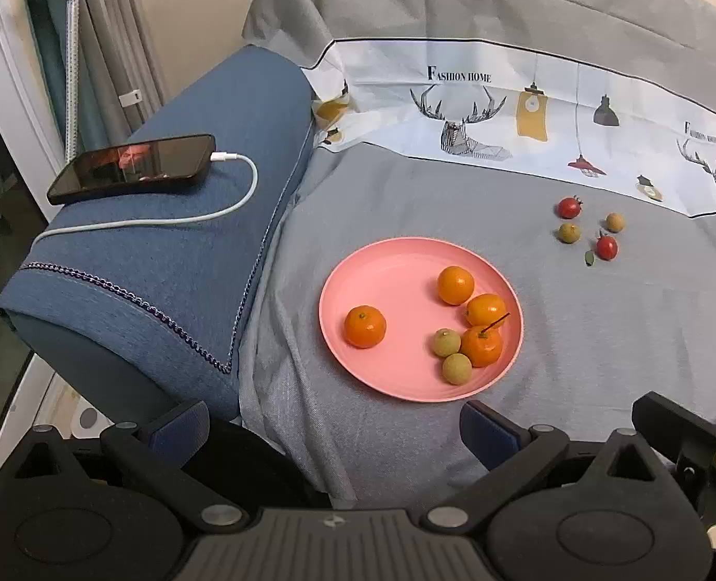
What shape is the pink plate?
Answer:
The pink plate is round.
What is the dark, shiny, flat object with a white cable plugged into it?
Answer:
A phone
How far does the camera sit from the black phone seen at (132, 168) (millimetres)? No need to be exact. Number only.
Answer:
285
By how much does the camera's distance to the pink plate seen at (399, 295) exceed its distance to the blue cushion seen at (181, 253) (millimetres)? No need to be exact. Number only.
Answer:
130
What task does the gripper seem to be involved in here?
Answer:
Sorting or moving small fruits
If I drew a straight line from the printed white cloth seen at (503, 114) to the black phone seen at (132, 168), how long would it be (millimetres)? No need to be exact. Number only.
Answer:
640
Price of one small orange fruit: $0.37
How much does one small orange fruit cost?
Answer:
One small orange fruit costs $0.37.
